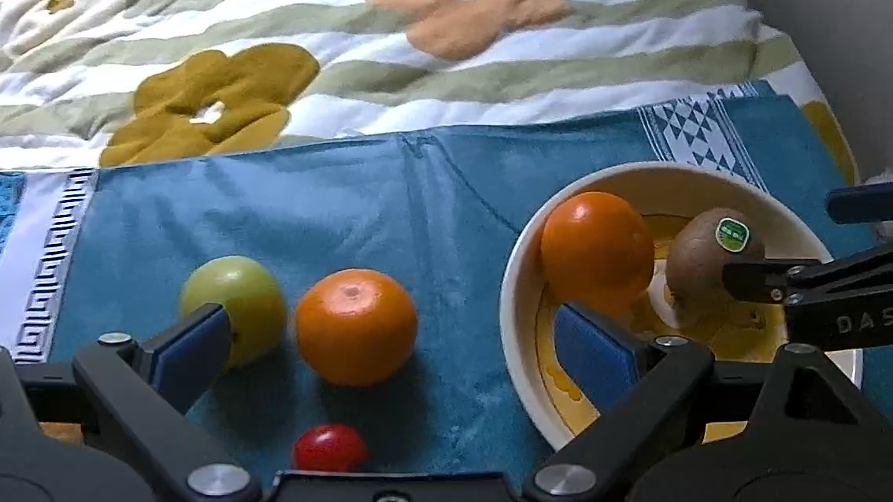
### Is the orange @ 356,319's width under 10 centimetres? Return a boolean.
true

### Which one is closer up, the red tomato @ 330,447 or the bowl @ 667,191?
red tomato

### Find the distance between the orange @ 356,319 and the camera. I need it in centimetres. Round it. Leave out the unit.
26

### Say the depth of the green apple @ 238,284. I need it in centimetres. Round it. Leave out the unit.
27

